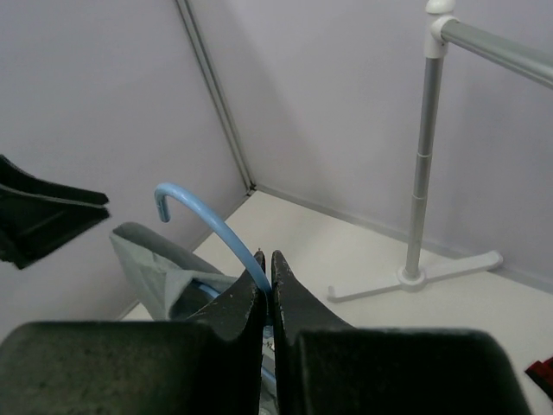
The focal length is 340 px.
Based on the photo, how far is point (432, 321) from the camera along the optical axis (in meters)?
0.66

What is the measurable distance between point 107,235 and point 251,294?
828 millimetres

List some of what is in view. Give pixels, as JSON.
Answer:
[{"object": "shirt", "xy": [155, 259]}, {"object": "hanger", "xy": [207, 220]}]

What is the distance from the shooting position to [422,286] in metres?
0.71

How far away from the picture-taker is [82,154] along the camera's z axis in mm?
721

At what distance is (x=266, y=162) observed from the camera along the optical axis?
1.01 metres

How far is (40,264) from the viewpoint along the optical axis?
72.2 cm

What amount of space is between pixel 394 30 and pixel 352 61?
0.323 feet

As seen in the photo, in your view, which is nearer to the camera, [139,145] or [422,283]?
[422,283]

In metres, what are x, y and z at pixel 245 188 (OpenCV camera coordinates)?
(-0.103, -0.072, 1.144)

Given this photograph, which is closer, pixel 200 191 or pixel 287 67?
pixel 287 67

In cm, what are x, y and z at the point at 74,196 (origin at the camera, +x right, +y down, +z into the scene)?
(-23.7, -1.6, 39.5)

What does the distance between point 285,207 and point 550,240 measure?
24.36 inches

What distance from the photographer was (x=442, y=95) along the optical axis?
0.57 m

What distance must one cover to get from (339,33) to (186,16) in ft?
1.31

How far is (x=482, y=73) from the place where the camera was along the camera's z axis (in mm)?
511

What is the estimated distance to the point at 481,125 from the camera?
0.56 meters

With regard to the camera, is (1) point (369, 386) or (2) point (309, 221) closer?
(1) point (369, 386)
